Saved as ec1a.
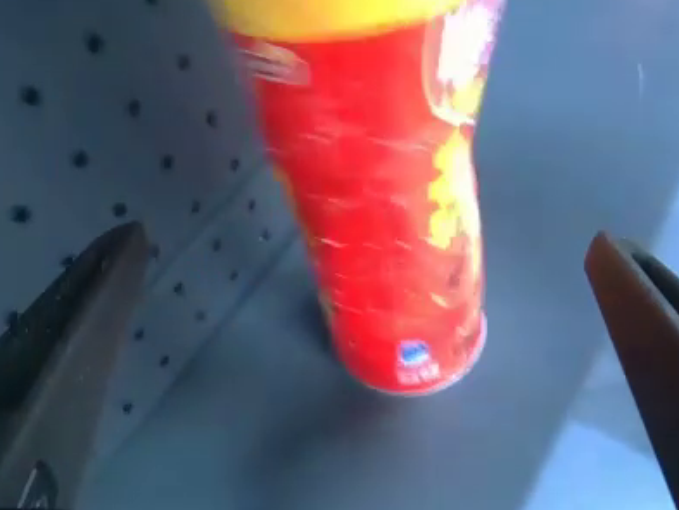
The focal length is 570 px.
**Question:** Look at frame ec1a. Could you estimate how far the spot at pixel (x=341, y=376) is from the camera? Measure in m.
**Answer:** 0.236 m

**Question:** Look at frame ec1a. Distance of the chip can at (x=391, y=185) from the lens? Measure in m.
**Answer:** 0.147 m

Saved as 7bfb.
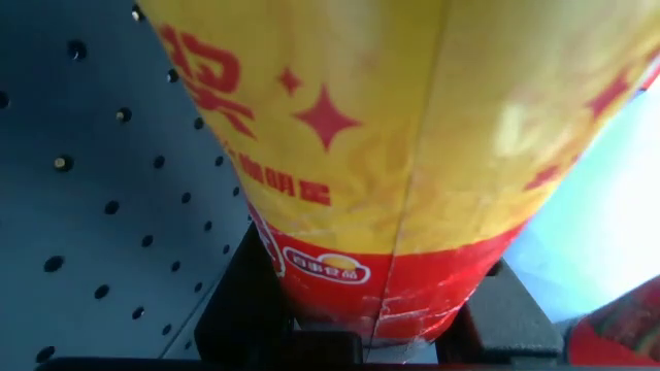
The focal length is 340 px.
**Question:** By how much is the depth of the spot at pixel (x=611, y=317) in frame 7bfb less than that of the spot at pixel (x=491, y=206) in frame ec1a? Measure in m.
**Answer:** 0.096 m

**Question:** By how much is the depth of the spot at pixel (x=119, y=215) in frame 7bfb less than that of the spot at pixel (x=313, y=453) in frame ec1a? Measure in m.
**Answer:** 0.092 m

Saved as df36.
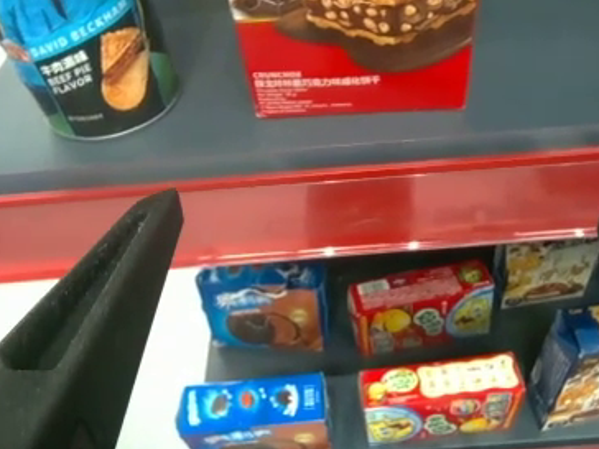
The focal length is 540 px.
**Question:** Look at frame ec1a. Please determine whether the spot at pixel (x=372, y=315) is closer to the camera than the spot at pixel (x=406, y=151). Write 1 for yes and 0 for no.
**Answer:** 0

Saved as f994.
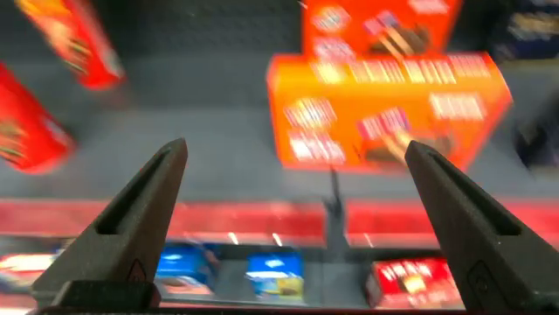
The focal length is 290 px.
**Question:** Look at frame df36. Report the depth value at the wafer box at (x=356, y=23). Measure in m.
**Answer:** 0.213 m

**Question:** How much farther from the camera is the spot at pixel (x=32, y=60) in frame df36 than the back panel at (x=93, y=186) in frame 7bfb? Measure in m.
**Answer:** 0.116 m

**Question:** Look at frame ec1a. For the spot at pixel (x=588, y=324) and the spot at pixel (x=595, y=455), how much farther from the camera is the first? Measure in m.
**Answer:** 0.032 m

